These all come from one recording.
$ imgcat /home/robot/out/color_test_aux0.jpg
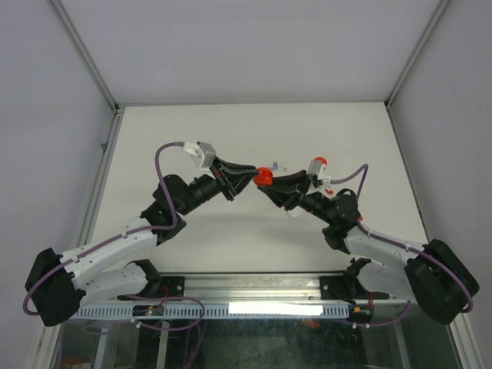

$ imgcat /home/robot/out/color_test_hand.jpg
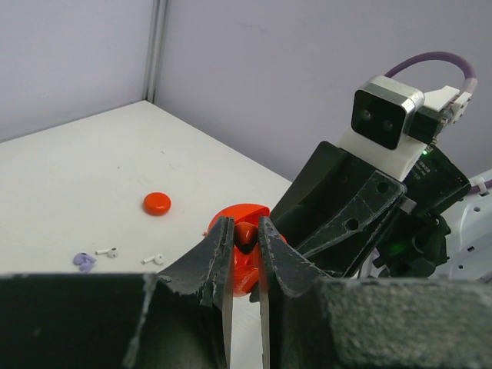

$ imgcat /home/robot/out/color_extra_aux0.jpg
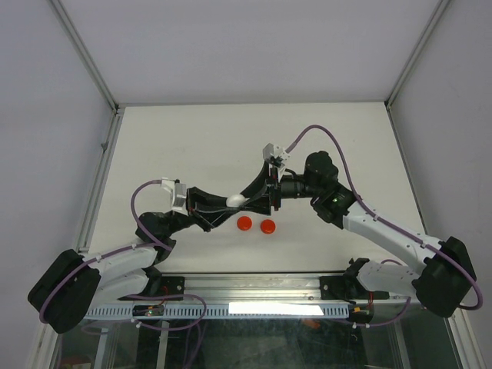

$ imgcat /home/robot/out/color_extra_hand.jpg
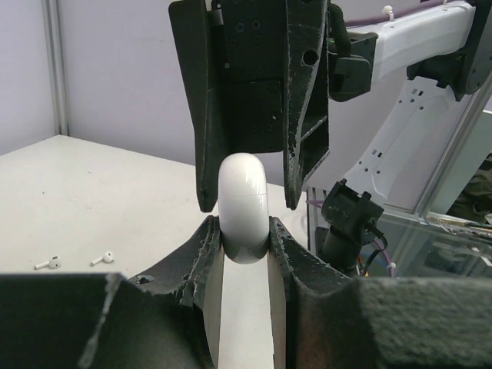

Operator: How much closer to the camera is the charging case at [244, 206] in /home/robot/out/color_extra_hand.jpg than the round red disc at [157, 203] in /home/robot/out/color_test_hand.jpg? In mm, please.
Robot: 429
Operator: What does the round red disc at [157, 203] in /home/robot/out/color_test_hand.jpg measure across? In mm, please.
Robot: 50
